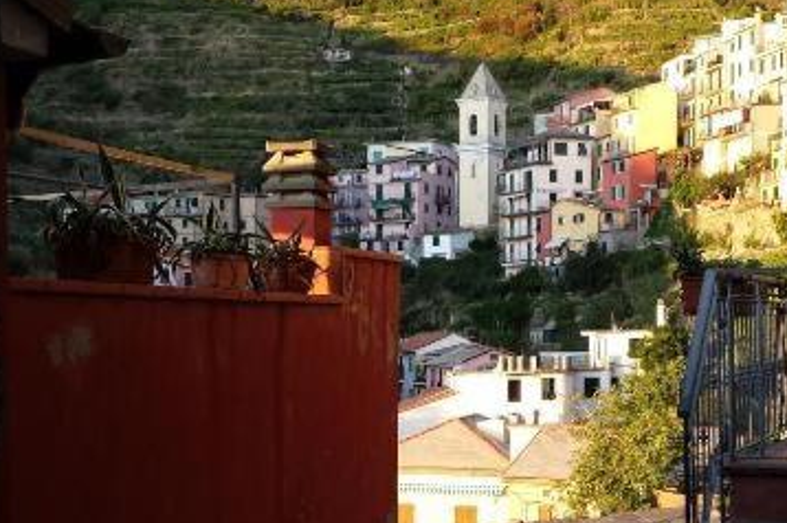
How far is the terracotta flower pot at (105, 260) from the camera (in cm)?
552.0
